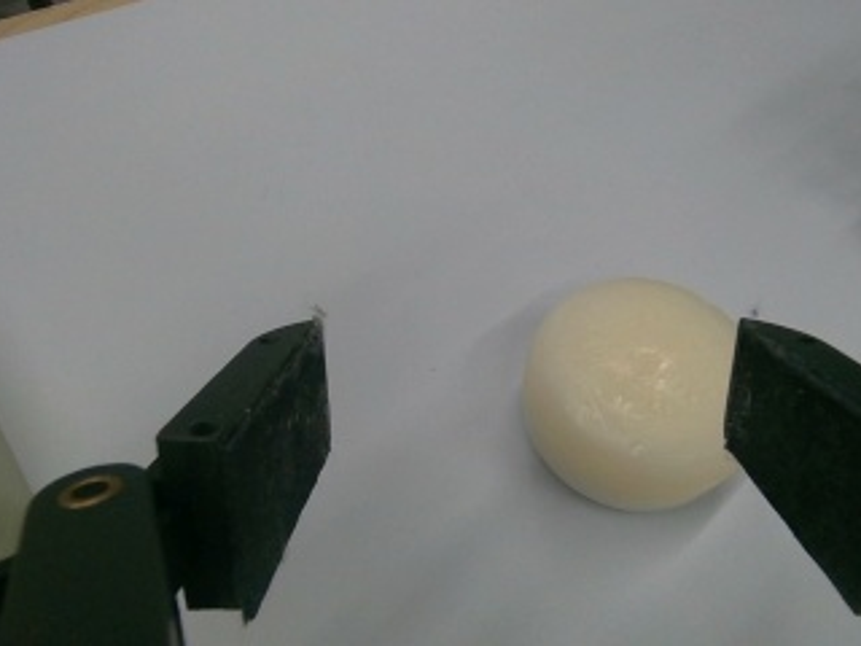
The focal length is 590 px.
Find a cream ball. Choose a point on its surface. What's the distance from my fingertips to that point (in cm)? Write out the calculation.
Where the fingertips would meet: at (518, 362), depth ≈ 11.4 cm
Cream ball: at (633, 345), depth ≈ 16.2 cm
Forward = object depth - fingertip depth = 16.2 - 11.4 = 4.8 cm
Right of the fingertips ≈ 3.6 cm
Down from the fingertips ≈ -0.1 cm
Distance = √(forward² + right² + down²) = √(4.8² + 3.6² + (-0.1)²) = 6.0 cm
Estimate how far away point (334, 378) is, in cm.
19.5
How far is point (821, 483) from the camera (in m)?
0.077
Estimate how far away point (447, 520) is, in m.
0.168
